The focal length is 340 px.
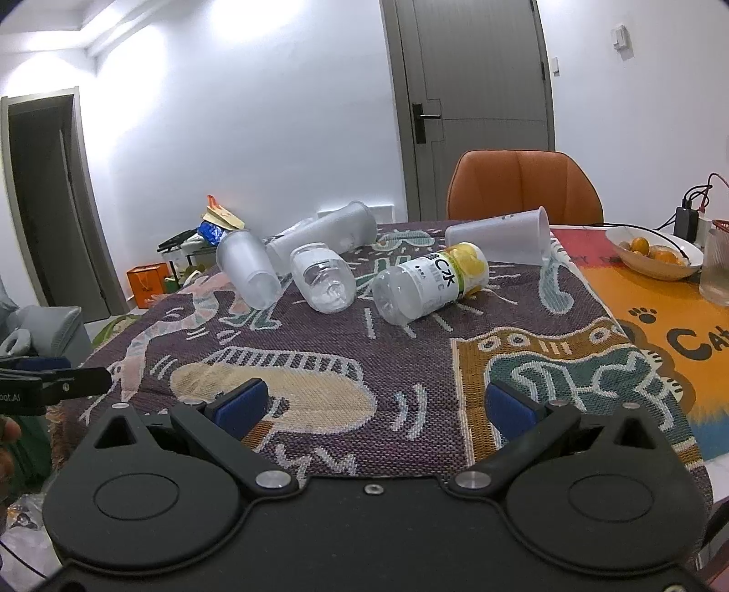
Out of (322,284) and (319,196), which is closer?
(322,284)

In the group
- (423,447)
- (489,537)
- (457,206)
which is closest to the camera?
(489,537)

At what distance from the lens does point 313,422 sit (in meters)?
0.251

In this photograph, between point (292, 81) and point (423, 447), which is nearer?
point (423, 447)

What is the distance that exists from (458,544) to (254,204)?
220.4 centimetres

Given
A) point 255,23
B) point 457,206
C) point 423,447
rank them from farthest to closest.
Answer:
point 255,23, point 457,206, point 423,447

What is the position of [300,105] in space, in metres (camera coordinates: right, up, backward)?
(-0.415, 1.111, -1.696)

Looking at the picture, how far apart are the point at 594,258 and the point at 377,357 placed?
427mm

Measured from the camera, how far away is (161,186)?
2.017 meters

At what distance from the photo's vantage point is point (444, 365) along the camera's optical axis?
0.291 meters

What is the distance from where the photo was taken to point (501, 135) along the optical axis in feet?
5.314

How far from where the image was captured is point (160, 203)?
81.79 inches

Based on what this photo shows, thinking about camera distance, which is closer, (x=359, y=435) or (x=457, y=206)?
(x=359, y=435)

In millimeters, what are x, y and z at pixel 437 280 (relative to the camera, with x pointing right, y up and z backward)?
(67, 19, -348)

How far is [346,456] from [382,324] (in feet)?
0.586

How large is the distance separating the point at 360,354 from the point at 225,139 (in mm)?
2054

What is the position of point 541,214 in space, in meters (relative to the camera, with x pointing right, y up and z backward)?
(0.222, 0.112, -0.401)

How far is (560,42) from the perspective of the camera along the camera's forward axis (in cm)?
113.0

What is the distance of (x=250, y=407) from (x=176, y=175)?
8.042 ft

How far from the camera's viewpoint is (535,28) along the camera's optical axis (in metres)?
1.281

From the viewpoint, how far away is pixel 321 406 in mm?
266

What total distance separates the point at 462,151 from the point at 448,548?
1.925 metres

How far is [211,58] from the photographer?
5.148 feet
